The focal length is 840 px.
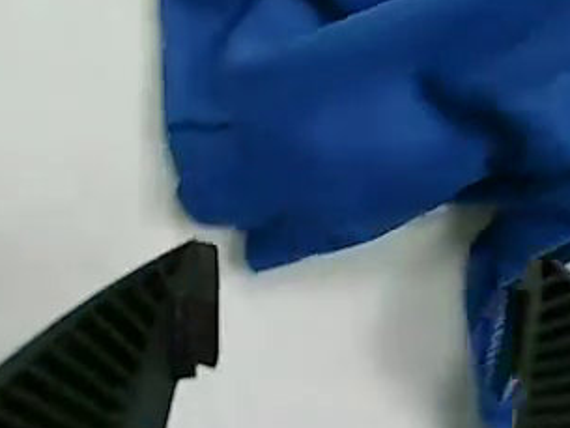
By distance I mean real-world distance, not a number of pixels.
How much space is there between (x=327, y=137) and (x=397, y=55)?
34 mm

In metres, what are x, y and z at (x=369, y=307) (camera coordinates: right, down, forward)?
(0.030, 0.033, 0.308)

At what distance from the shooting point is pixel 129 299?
0.116 m

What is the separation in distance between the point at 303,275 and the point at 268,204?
0.037 metres

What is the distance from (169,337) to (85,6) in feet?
0.829

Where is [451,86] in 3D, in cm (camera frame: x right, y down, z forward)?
(5.2, -4.0, 26.3)

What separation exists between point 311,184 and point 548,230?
0.077m

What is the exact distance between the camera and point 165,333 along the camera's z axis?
11.6cm

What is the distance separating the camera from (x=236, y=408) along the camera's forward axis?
318 mm

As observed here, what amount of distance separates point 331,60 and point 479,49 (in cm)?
4.5

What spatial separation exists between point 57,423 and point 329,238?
0.205 meters

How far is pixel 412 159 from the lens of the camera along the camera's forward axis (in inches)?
10.63

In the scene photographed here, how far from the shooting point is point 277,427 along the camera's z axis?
1.032 ft

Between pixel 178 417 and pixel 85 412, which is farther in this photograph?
pixel 178 417

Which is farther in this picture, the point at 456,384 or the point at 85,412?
the point at 456,384

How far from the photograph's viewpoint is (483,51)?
25.6 cm

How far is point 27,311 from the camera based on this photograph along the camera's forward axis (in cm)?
33.8

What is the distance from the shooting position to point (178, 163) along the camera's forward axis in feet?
1.004

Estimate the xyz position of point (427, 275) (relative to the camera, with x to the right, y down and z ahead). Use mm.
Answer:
(50, 22, 303)

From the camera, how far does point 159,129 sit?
0.328 m

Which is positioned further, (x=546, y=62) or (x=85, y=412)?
(x=546, y=62)

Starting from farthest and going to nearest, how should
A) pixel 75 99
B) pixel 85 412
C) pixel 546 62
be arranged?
pixel 75 99
pixel 546 62
pixel 85 412

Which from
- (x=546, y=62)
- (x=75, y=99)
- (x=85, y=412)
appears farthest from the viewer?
(x=75, y=99)
